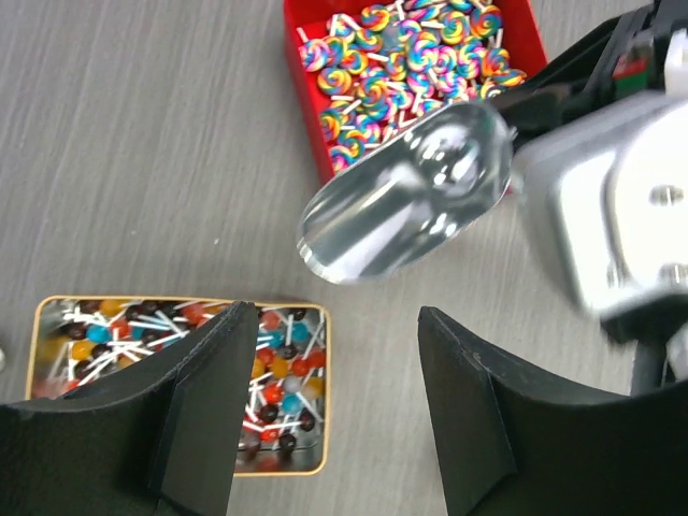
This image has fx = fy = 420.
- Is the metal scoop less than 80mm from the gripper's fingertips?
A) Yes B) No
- A)
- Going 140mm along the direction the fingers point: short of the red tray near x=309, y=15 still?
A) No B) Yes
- B)
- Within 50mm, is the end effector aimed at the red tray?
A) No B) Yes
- B)
